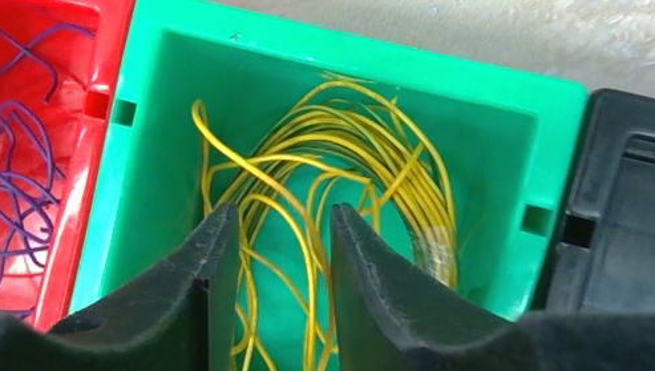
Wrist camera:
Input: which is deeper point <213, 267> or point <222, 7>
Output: point <222, 7>
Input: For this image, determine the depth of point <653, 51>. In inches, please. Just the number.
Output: 8.3
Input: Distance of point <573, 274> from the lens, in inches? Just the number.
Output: 5.6
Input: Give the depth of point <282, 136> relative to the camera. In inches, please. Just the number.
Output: 8.2
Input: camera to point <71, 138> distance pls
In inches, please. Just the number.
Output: 9.4
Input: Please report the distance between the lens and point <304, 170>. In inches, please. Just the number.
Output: 8.6
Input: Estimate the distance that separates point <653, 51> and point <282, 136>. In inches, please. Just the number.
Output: 5.4
